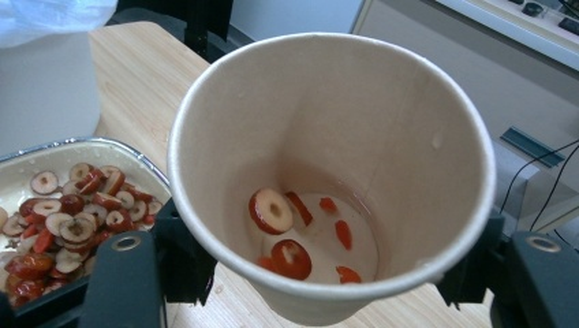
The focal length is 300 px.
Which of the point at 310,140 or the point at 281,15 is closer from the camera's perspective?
the point at 310,140

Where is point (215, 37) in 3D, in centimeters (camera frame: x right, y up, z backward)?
(-42.8, 73.4, -172.3)

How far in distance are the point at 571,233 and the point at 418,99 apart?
1.961m

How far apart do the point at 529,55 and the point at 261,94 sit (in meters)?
1.307

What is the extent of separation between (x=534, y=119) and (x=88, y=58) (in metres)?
1.395

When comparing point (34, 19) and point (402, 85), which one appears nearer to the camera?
point (402, 85)

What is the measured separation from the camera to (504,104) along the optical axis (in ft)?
3.780

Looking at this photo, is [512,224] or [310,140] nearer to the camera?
[310,140]

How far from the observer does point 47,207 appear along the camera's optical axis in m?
0.180

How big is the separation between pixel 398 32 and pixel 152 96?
1.174m

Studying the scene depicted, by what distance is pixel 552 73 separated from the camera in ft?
3.326

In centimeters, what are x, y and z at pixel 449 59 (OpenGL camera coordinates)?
(65.8, 42.5, -120.3)

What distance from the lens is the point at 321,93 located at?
0.371 ft

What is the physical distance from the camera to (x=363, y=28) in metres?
1.382

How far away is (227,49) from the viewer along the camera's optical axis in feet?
5.887

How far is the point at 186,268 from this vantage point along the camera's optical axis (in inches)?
2.94

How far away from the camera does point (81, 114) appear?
0.336m
